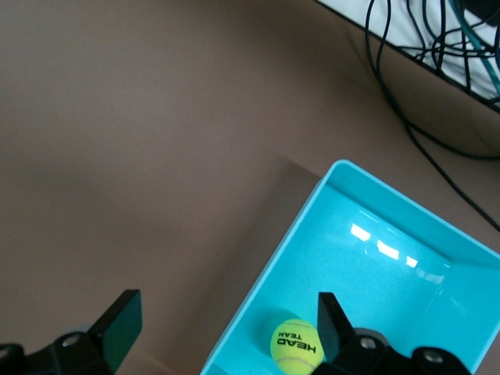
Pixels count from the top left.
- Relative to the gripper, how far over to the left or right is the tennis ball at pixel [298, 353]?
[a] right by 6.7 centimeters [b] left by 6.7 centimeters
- a
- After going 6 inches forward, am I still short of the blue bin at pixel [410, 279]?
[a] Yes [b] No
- a
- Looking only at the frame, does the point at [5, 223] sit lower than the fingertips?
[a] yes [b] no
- b
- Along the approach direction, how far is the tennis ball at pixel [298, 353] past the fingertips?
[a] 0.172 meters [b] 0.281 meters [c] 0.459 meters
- a
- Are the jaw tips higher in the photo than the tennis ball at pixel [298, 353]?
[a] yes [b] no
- a
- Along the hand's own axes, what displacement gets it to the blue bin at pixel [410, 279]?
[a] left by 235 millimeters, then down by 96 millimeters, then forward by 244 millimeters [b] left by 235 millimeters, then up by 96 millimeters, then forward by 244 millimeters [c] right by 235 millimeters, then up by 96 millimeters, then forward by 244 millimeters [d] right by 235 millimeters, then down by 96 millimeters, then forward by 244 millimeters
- d
